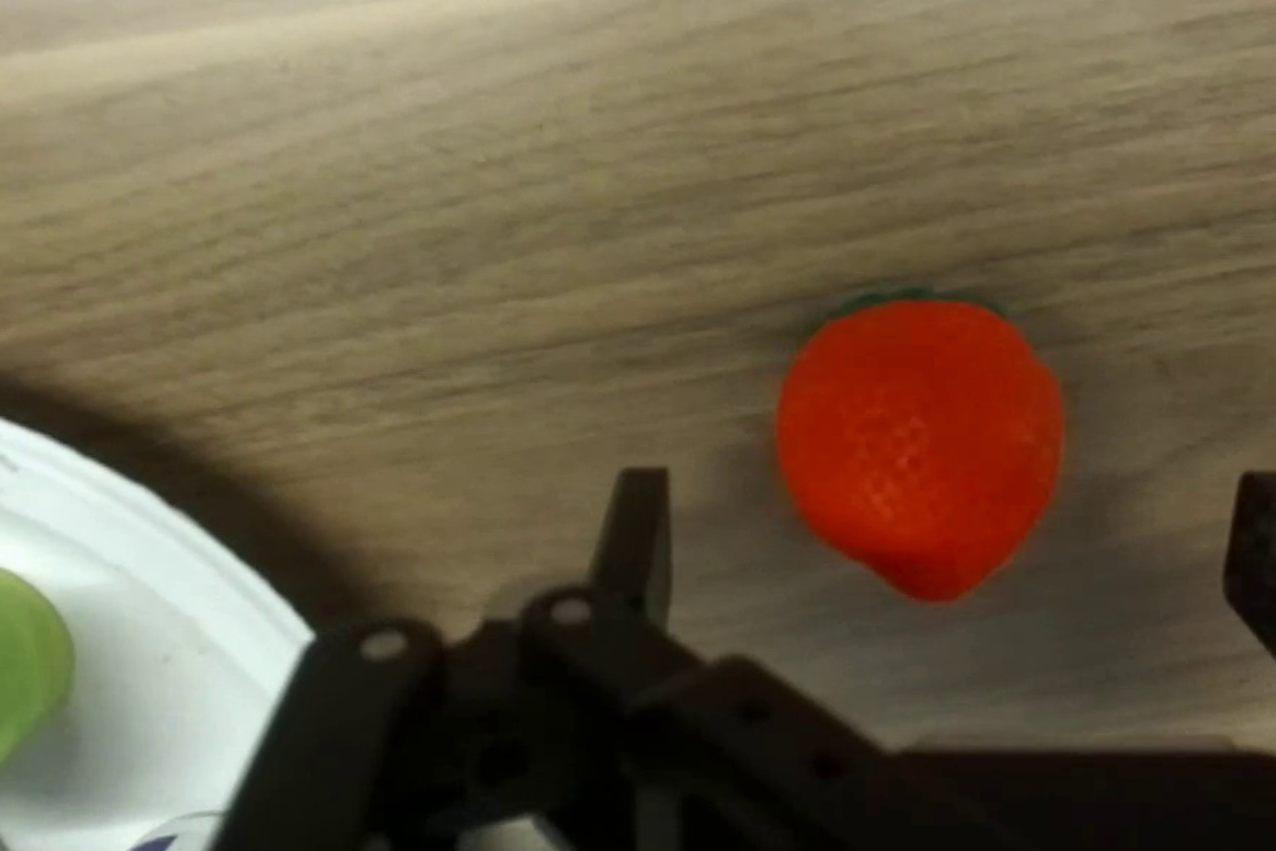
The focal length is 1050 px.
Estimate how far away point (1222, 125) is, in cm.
17.8
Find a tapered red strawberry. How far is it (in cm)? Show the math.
Location: (917, 434)
Edge pixels: (803, 347), (1038, 522)
Apparent span = √((1038 - 803)² + (522 - 347)²) = 293 px
Physical span ≈ 4.4 cm
Depth = focal length × physical span / apparent span = 1050 × 4.4 / 293 = 15.8 cm
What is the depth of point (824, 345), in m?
0.163
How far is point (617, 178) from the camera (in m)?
0.182
